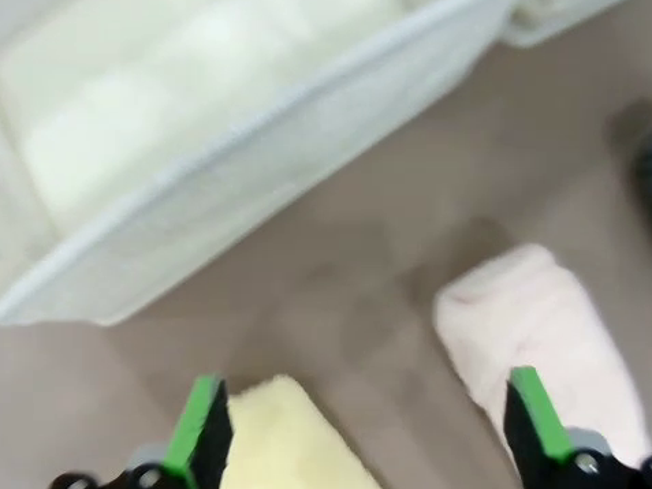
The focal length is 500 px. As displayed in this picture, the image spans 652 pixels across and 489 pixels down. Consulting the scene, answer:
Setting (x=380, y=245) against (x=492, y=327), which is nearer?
(x=492, y=327)

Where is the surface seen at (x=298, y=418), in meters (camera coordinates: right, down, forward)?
(-0.014, 0.082, 0.225)

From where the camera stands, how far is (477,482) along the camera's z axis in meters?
0.276

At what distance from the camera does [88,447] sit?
0.262 metres

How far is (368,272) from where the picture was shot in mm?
283

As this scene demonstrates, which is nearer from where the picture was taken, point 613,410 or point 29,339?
point 613,410

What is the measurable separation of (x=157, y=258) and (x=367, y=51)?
12.0 centimetres

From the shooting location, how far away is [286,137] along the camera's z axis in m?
0.170

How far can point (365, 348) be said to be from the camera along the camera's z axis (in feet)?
0.915

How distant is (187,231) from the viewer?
0.194 metres

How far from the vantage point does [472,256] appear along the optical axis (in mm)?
287

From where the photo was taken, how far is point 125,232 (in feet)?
0.499

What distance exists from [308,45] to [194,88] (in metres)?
0.073

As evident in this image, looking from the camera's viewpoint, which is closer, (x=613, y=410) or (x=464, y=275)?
(x=613, y=410)

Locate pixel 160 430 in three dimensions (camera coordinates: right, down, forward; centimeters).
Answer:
(-9.8, 10.9, 26.7)

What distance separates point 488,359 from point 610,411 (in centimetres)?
7.6

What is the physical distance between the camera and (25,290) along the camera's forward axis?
0.137 m

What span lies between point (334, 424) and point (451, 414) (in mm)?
71

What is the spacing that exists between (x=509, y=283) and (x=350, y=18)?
0.621 ft

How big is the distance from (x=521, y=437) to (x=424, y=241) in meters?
0.179

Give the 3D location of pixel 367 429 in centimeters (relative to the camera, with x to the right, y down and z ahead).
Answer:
(2.3, 10.8, 27.5)

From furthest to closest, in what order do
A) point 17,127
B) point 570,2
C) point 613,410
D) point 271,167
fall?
point 17,127 > point 570,2 > point 613,410 > point 271,167

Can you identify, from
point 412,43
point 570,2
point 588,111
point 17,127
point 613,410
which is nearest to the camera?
point 412,43
